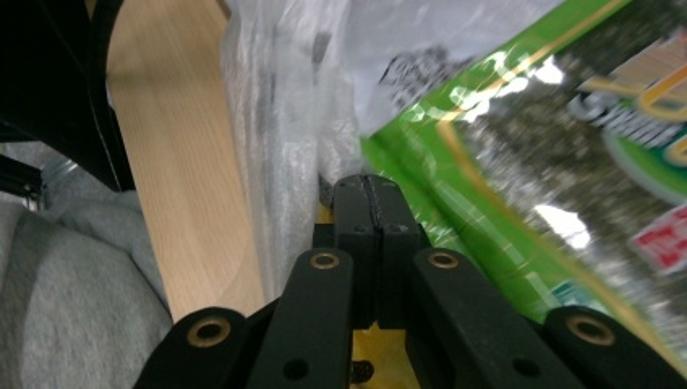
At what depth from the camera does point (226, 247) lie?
0.157 metres

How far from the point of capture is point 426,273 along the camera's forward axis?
0.226ft

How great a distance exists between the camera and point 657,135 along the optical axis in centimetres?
9.1

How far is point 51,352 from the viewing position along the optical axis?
14.9 cm

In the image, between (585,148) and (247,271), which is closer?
(585,148)

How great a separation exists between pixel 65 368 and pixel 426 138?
175 millimetres

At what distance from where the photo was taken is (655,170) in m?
0.088

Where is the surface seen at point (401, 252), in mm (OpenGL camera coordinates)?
(13, -13, -79)

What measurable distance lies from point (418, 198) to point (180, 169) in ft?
0.439

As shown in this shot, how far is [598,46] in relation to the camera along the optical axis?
101 millimetres

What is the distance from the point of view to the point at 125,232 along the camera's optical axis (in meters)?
0.233

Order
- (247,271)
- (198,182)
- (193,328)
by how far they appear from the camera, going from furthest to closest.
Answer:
(198,182)
(247,271)
(193,328)

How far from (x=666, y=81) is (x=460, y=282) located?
0.277ft

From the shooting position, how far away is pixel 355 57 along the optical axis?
0.464ft

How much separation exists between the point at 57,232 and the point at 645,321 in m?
0.277

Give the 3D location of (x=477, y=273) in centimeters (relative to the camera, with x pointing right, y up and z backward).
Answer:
(2.6, -1.5, -6.9)

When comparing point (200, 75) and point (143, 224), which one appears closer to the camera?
point (200, 75)

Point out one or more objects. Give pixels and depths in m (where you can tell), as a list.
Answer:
- film [284, 122]
- wooden ledge [187, 162]: 0.179 m
- packet [550, 162]: 0.096 m
